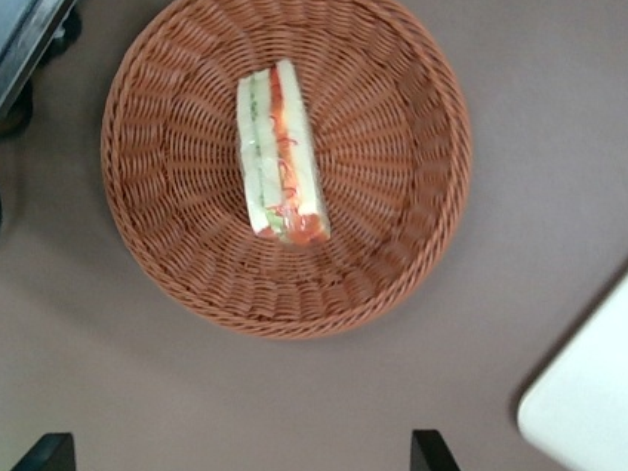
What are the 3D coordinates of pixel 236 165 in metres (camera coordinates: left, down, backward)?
(0.067, -0.060, -0.498)

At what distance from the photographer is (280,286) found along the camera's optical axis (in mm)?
517

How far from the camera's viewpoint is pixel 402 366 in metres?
0.55

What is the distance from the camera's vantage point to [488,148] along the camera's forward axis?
0.50 m

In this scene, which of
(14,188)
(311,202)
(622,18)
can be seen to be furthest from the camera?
(14,188)

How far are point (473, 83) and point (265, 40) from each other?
7.04 inches

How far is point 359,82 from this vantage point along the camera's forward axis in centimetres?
48.0

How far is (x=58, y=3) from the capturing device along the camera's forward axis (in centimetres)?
42.2

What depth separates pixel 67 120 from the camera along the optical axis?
20.35 inches

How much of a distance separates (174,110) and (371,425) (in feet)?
1.15

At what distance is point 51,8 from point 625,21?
45.2cm

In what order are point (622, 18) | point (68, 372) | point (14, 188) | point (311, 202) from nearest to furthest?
1. point (311, 202)
2. point (622, 18)
3. point (14, 188)
4. point (68, 372)

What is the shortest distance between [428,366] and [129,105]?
35.4 cm

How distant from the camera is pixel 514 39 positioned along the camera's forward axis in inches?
18.98

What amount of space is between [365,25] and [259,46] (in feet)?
0.30

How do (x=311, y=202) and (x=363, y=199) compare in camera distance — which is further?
(x=363, y=199)

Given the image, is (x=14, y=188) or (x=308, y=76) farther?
(x=14, y=188)

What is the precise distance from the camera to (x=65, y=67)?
1.665 ft

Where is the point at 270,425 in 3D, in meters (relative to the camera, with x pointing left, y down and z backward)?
(0.044, 0.190, -0.567)

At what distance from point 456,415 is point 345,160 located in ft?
0.89

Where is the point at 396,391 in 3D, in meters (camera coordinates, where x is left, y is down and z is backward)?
(-0.080, 0.152, -0.552)

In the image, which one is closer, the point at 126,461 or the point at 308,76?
the point at 308,76

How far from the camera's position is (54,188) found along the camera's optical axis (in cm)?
53.0
